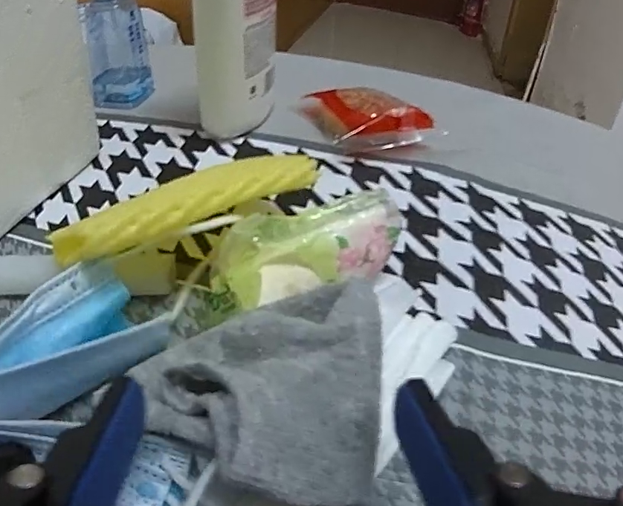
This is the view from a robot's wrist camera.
Operator: Estimate how far from the lens pixel (x=57, y=456) is.
Robot: The picture puts pixel (x=57, y=456) at a depth of 7.4 centimetres.
Operator: whats closer to the camera pixel (x=314, y=302) or pixel (x=453, y=221)
Robot: Comparing pixel (x=314, y=302) and pixel (x=453, y=221), the smaller distance from the camera belongs to pixel (x=314, y=302).
Operator: Relative to the camera, is pixel (x=245, y=326) nearer than pixel (x=72, y=13)?
Robot: Yes
Operator: camera to pixel (x=557, y=423) distance pls
Robot: The distance between the lens and pixel (x=557, y=423) is 16.0 centimetres.
